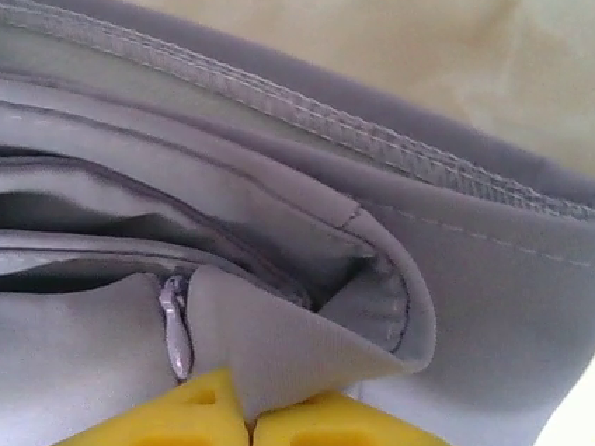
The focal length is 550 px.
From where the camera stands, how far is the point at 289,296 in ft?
0.317

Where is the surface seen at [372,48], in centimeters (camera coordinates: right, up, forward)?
(1.3, 3.1, 9.8)

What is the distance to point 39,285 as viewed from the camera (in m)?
0.099

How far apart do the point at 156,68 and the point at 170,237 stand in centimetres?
3.4

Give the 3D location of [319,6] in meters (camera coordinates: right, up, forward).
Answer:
(0.004, 0.039, 0.097)

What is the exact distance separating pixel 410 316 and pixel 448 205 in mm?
19

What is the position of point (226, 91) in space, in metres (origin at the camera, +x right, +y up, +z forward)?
(-0.013, 0.024, 0.100)

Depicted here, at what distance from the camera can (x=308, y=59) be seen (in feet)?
0.329

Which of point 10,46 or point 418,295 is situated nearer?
point 418,295

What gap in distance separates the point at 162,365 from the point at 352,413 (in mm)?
35

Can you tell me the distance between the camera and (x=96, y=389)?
0.309ft

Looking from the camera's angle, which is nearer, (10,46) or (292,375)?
(292,375)

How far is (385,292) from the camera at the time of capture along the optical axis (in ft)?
0.287

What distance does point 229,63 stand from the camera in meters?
0.101

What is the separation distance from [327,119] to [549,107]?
3.7 centimetres

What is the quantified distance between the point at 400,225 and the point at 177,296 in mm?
39

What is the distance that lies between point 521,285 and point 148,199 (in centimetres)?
6.2

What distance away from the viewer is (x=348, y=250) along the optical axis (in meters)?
0.088

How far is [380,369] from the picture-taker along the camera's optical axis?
79 millimetres

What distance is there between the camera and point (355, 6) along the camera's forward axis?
96 millimetres
